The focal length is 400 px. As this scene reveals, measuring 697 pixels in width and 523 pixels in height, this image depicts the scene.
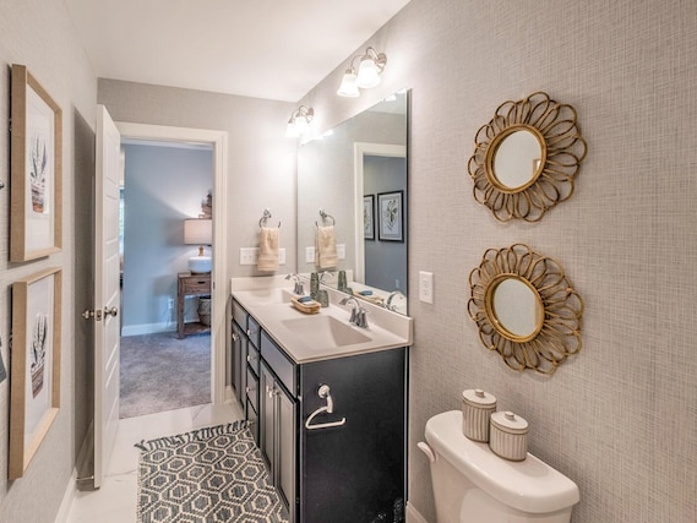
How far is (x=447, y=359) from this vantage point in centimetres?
151

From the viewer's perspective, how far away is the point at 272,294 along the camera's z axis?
3.00 metres

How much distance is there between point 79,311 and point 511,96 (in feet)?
7.28

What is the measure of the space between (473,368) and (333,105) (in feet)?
5.94

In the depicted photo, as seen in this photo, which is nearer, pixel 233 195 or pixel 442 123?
pixel 442 123

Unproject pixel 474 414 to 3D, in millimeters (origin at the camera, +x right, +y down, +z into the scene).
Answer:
(371, 452, 1170)

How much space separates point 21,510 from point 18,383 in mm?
436

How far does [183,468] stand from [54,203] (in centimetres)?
155

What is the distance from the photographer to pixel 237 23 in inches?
76.7

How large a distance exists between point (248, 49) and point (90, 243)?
146 cm

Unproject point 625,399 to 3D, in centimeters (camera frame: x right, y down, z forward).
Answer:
(66, 33, 94)

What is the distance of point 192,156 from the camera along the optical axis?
5032mm

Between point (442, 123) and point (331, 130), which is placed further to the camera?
point (331, 130)

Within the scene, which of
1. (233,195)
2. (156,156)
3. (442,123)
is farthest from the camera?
(156,156)

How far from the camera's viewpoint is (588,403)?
3.36ft

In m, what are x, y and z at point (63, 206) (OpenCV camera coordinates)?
(-1.22, -0.23, 1.68)

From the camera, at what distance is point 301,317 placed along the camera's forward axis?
2.19 metres

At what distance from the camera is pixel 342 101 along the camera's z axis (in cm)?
237

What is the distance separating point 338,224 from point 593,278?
64.0 inches

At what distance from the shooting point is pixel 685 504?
84 cm

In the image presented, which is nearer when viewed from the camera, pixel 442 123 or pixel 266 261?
pixel 442 123

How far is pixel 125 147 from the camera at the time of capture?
4771mm

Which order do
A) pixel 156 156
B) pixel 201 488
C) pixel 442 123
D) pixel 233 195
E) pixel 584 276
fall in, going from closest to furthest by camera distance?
pixel 584 276
pixel 442 123
pixel 201 488
pixel 233 195
pixel 156 156
